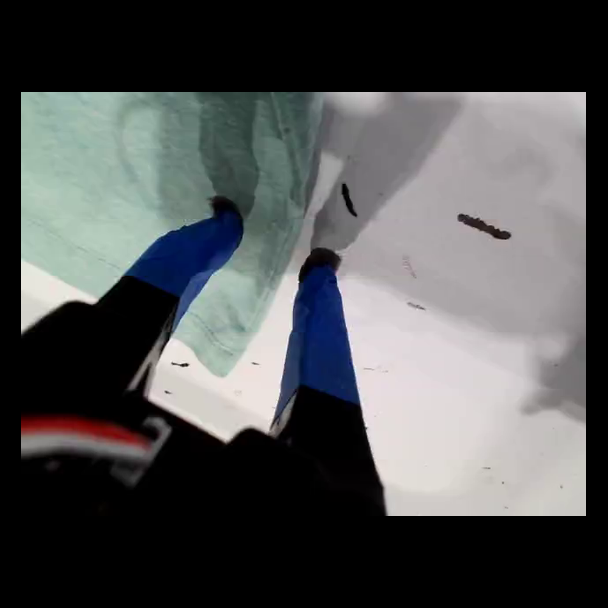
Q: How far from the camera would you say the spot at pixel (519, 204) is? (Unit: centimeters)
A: 13.1 centimeters.
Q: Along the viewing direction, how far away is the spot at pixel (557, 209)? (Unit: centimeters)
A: 12.9 centimeters.
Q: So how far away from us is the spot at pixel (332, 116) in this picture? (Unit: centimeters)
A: 13.2 centimeters.
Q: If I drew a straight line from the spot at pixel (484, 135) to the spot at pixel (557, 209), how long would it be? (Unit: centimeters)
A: 3.2 centimeters.
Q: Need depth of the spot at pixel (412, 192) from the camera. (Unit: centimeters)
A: 13.8 centimeters.
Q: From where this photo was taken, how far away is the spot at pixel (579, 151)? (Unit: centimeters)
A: 11.7 centimeters.
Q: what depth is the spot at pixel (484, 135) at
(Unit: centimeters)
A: 12.2 centimeters.
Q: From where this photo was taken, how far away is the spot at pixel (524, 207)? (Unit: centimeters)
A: 13.1 centimeters.
